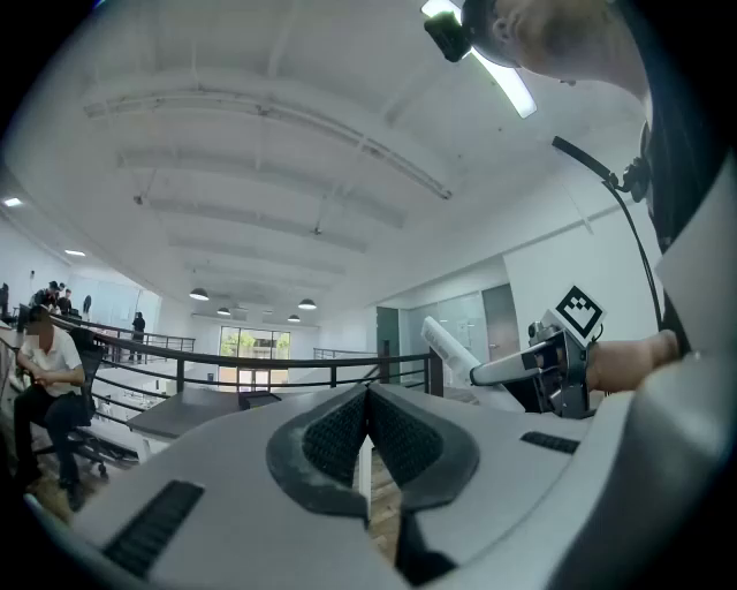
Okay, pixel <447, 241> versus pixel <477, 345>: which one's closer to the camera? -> pixel <447, 241>
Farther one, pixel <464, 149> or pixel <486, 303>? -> pixel <486, 303>
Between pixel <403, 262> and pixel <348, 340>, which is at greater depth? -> pixel <348, 340>
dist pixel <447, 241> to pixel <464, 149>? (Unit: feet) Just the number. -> 5
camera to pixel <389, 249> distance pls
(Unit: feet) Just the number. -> 13
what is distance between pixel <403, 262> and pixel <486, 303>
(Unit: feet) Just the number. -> 8
